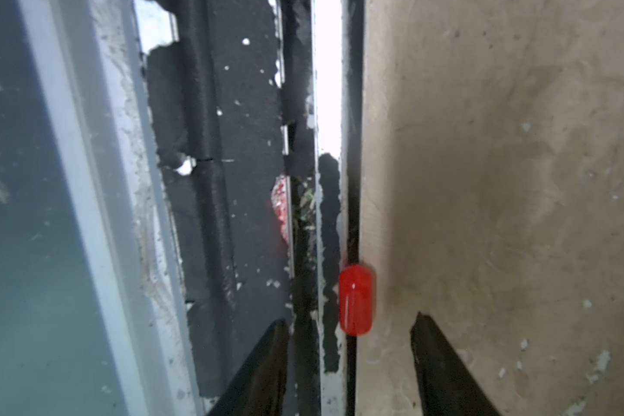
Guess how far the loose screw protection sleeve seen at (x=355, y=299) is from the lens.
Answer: 4.0 inches
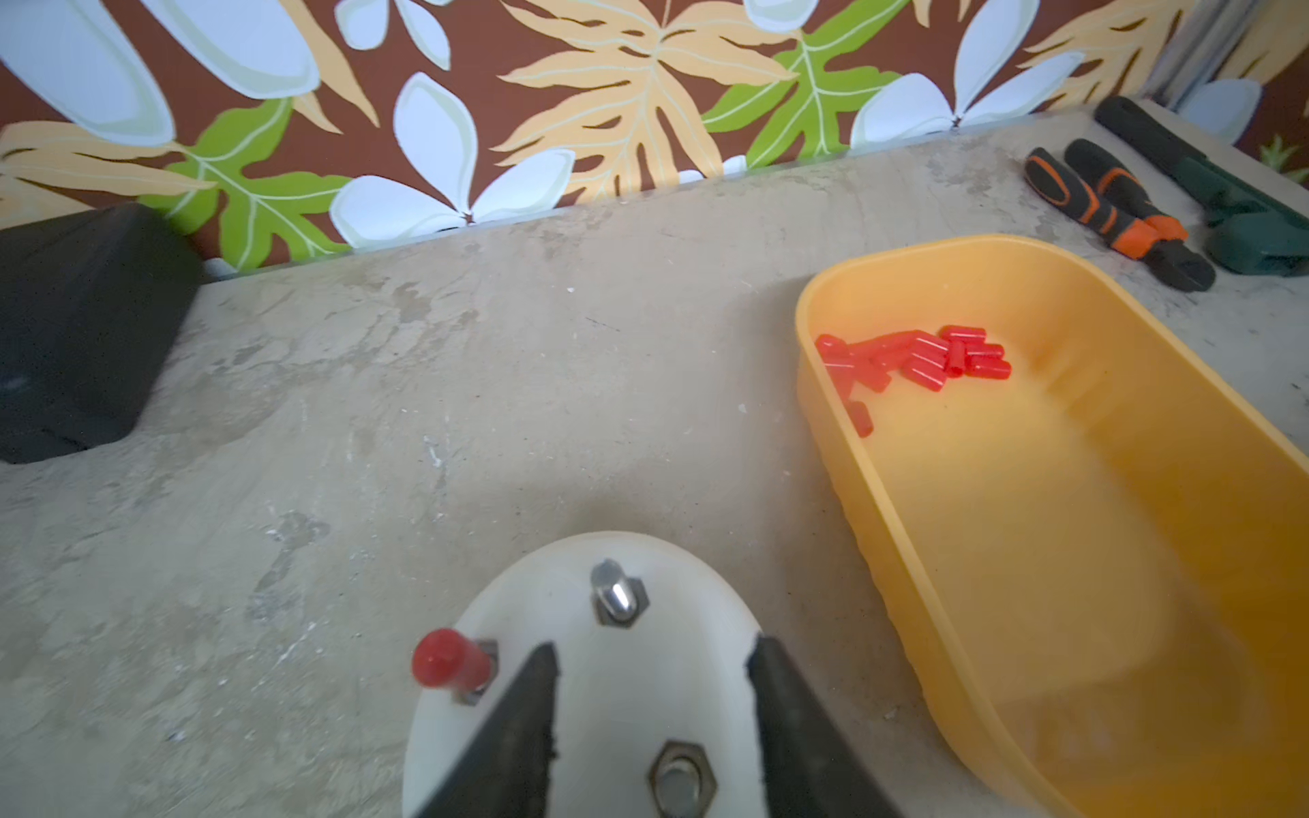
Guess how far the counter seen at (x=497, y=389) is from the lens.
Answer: 12.2 inches
